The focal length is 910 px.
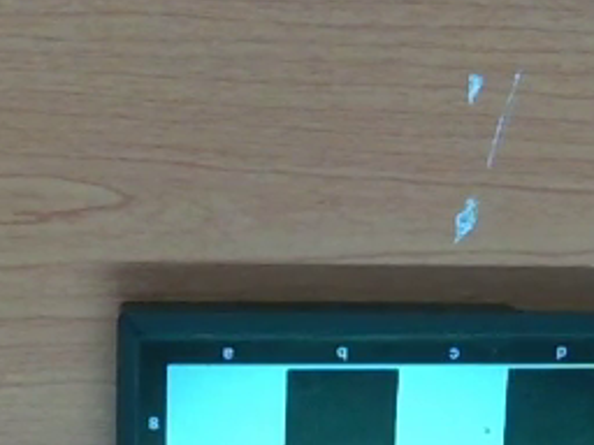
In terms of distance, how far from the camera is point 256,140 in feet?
0.847

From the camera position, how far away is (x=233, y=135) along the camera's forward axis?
0.257 metres

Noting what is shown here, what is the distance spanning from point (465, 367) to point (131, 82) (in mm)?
123

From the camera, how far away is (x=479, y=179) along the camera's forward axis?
0.269 metres

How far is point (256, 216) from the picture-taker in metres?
0.260

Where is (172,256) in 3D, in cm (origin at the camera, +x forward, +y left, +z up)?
(25.8, 3.6, -1.0)

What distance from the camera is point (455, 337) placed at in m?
0.255

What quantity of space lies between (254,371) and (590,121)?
124 millimetres

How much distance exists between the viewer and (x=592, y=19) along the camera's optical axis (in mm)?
270

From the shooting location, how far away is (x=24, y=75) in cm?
24.7

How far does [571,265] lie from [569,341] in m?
0.027

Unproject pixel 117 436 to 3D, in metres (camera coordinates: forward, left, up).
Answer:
(0.246, 0.049, -0.059)

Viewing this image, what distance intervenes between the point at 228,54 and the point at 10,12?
0.061 m

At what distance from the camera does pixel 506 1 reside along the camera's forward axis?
26.5cm

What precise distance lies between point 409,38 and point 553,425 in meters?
0.118

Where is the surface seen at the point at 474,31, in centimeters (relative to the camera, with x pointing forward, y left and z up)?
(26.5, -5.1, 5.5)

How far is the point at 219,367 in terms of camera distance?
0.246 metres

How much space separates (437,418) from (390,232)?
0.178 feet
